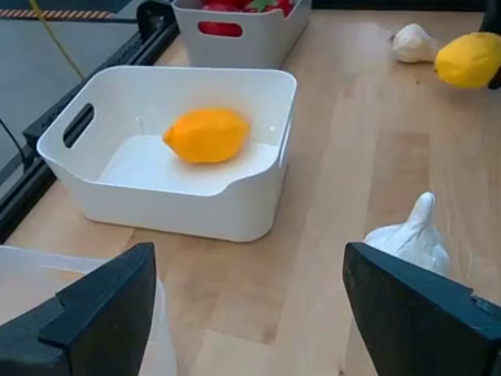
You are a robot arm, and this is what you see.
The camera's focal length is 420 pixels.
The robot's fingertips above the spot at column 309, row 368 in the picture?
Yes.
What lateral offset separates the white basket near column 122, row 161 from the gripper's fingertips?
Left by 10.4 cm.
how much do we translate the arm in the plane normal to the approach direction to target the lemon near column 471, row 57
Right by 24.0 cm / up by 4.4 cm.
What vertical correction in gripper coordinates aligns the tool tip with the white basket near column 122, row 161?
Down by 5.9 cm.
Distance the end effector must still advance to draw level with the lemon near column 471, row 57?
33.2 cm.
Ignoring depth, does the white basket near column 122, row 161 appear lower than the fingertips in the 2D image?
No.
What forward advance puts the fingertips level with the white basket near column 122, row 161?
32.1 cm.
